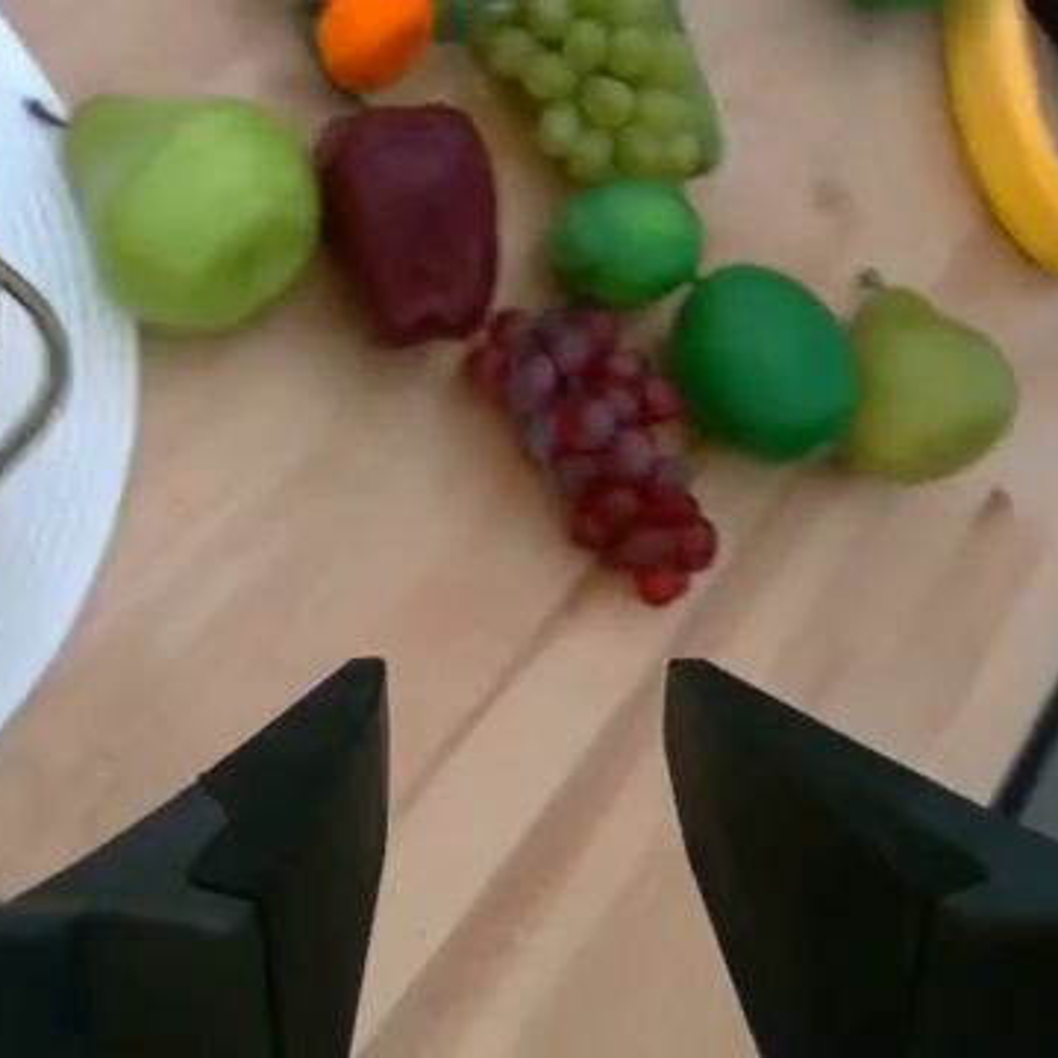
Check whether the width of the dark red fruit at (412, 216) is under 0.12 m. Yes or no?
Yes
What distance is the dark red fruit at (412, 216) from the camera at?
The dark red fruit at (412, 216) sits about 31.0 cm away.
